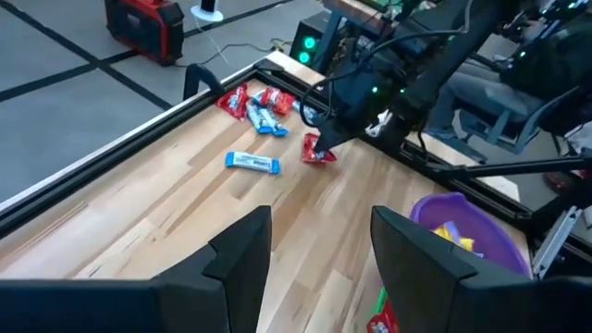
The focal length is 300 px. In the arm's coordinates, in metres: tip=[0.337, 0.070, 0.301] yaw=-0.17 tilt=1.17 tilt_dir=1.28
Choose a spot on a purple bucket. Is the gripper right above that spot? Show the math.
Purple bucket: at (462, 230)
Where the gripper would land: below the image
Gap right in the image ≈ 0.314 m
Gap up in the image ≈ 0.198 m
Image right, in the arm's axes = (cos(yaw), sin(yaw)) = (cos(-0.17), sin(-0.17)) = (0.986, -0.169)
Image up, in the arm's axes = (-sin(yaw), cos(yaw)) = (0.169, 0.986)
Move = gap right * image right + gap up * image up = 0.314 * (0.986, -0.169) + 0.198 * (0.169, 0.986) = (0.343, 0.142) m
Goal = tip + move = (0.337, 0.070) + (0.343, 0.142) = (0.680, 0.212) m
Length of the move = sqrt(0.343^2 + 0.142^2) = 0.371 m
Lined up (within 0.02 m)? 0.371 >= 0.02, so no
